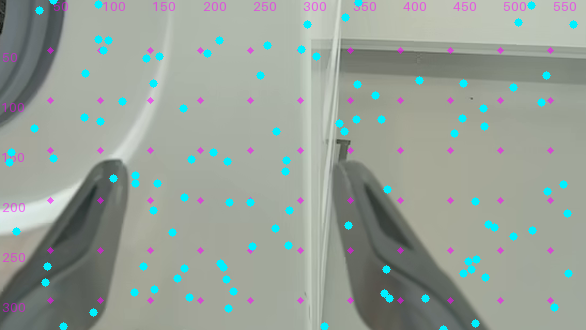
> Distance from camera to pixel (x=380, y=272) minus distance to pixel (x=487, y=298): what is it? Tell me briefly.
Something like -0.52 meters.
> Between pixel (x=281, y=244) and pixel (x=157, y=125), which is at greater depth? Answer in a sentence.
It's pixel (x=281, y=244).
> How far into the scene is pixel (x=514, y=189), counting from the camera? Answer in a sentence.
The depth is 0.73 meters.
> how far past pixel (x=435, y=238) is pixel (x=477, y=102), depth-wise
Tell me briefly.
Around 0.22 meters, I think.
